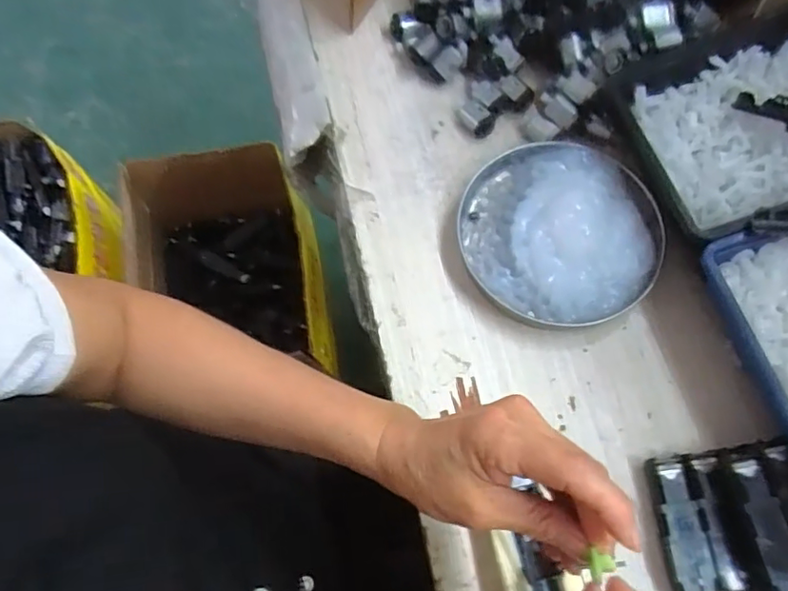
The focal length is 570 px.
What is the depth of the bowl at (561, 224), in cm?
40.4
